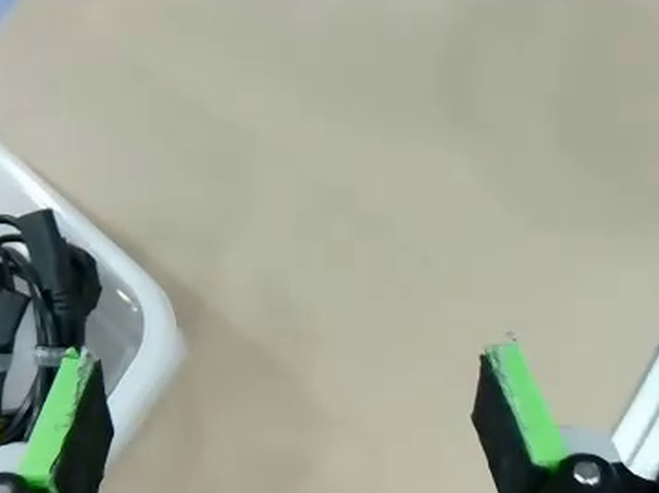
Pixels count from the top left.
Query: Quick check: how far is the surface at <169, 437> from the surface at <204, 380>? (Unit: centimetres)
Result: around 4.7 cm
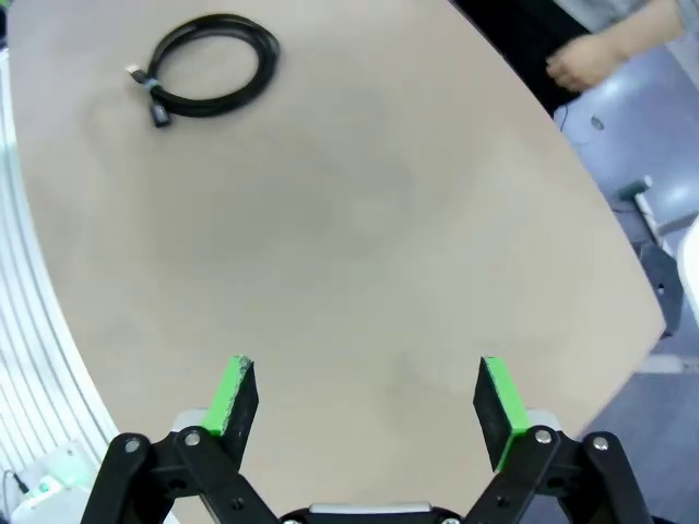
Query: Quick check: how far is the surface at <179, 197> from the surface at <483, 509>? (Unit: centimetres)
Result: around 37.0 cm
